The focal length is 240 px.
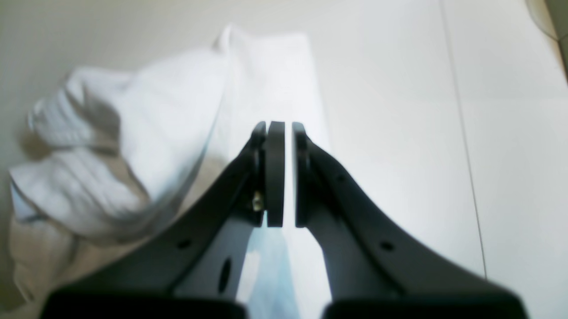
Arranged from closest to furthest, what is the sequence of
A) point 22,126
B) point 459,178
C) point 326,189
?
point 326,189 < point 22,126 < point 459,178

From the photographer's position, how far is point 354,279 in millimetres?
63

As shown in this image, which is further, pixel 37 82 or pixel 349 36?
pixel 349 36

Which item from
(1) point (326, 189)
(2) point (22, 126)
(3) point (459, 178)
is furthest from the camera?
(3) point (459, 178)

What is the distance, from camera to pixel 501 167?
289 mm

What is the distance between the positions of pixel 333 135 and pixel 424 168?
0.110m

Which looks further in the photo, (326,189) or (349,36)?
(349,36)

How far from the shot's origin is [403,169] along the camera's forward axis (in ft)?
0.857

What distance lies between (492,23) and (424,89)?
6.64 inches

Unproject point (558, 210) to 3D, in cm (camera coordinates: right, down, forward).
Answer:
(33.1, 6.2, 28.8)

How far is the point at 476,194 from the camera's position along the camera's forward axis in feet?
0.887

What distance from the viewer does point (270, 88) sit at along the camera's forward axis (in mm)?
255

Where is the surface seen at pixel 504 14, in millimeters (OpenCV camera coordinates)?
(316, -209, 344)

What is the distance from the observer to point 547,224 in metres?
0.279

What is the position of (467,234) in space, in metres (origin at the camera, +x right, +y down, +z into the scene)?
(0.191, 0.079, 0.253)

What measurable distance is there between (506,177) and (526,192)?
0.103ft

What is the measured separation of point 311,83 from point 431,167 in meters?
0.163

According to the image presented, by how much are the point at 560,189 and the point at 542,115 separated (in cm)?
10.0

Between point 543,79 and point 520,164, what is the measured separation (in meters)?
0.144

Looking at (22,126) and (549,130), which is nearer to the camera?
(22,126)

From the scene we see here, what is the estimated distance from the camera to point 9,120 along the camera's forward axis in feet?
0.648

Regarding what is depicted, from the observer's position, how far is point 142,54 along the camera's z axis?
24.0 cm

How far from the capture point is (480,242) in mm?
255
